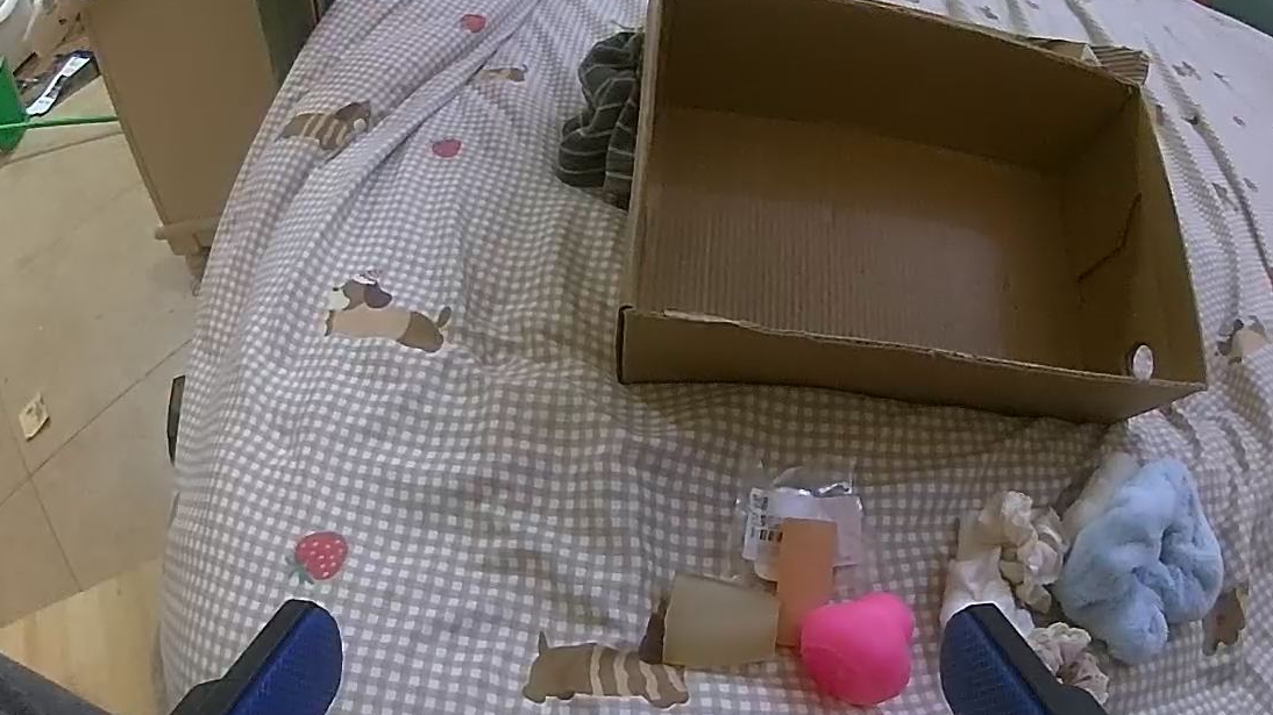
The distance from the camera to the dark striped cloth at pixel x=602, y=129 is 41.9cm.
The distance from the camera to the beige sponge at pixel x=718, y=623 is 26.4cm.
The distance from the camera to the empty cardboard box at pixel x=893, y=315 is 36.8cm.
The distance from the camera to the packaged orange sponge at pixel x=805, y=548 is 27.9cm.
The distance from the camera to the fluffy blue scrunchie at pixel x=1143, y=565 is 23.4cm.
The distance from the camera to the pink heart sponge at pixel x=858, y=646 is 23.3cm.
